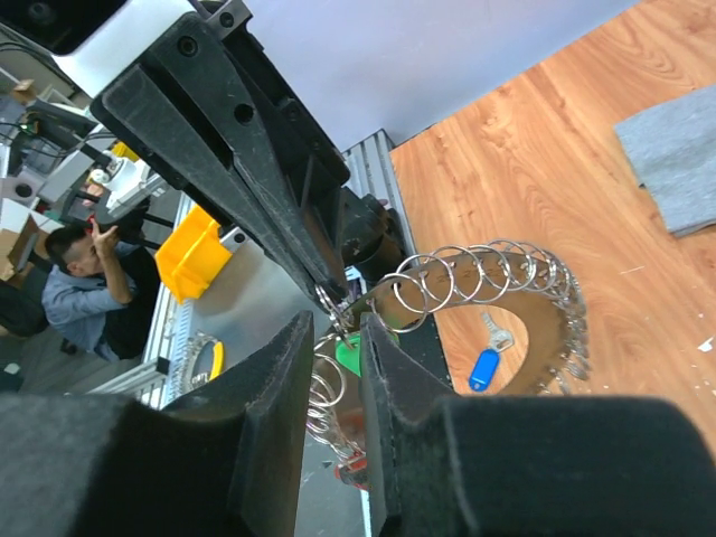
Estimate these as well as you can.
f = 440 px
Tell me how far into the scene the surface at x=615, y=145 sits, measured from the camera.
0.515 m or so.
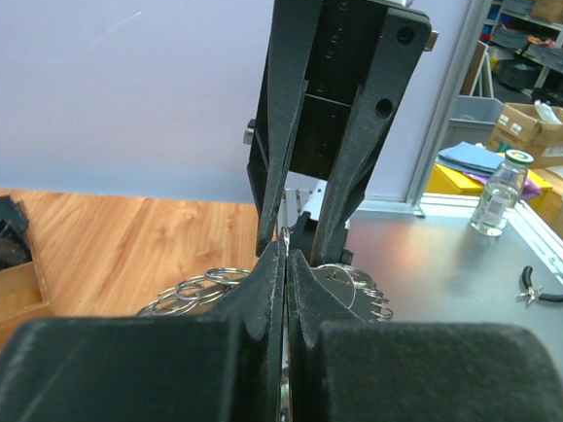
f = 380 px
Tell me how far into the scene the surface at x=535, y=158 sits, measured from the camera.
1.399 m or so.
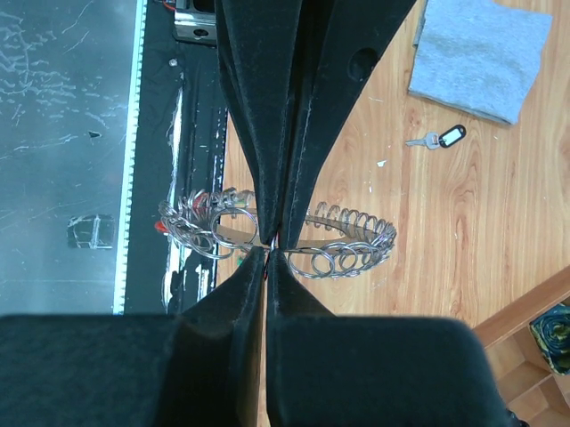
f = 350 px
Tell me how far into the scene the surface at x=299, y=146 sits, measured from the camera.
0.112 m or so.
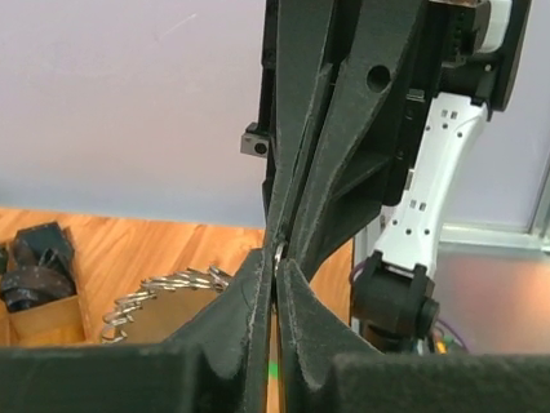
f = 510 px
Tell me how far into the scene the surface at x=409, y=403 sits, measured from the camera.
0.032 m or so.
